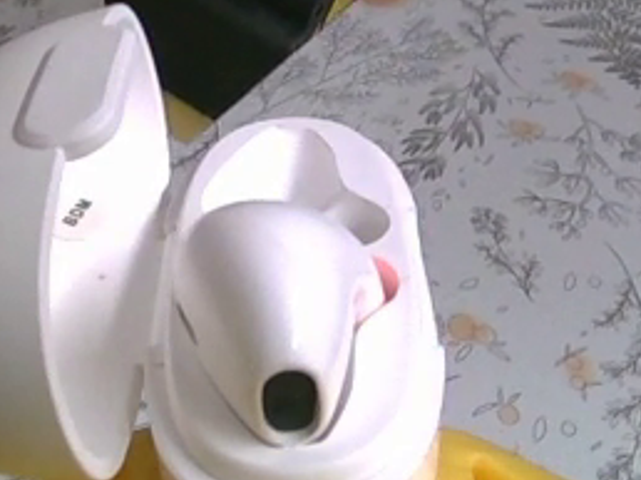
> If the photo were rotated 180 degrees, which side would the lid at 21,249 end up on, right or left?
right
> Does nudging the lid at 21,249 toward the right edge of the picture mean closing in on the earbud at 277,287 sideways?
yes
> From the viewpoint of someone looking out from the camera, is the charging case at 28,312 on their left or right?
left
